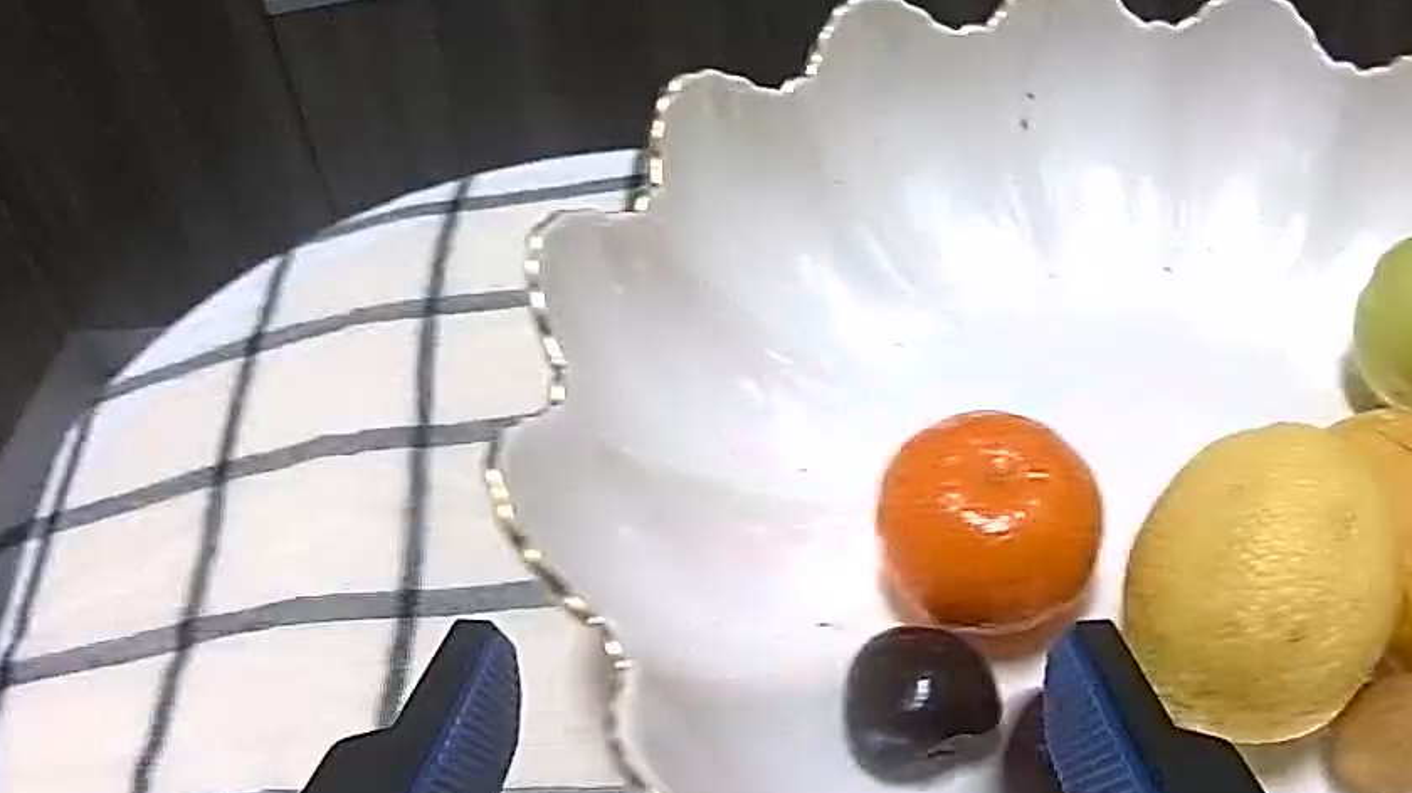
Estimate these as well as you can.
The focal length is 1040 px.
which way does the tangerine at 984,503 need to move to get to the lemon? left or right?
right

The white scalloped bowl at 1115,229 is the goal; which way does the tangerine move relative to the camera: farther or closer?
farther

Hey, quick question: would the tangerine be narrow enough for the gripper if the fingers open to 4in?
yes

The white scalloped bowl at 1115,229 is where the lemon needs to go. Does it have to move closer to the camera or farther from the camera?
farther

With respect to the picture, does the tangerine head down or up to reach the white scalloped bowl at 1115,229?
up

